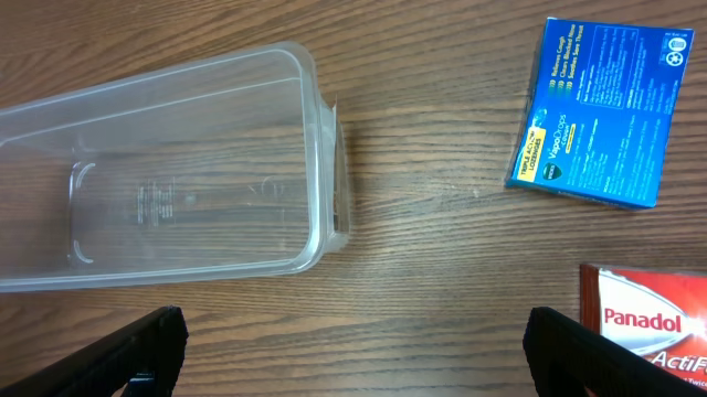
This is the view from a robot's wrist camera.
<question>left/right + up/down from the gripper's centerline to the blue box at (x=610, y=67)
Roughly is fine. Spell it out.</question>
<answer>one hundred sixty-three millimetres to the right / fifty-three millimetres up</answer>
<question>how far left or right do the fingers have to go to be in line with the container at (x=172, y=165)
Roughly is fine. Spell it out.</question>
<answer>one hundred seventy-one millimetres to the left</answer>
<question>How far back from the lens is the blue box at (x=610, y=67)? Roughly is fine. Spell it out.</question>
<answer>two hundred twenty-three millimetres</answer>
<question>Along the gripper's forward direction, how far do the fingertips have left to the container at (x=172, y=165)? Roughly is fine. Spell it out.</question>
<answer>two hundred forty-eight millimetres</answer>
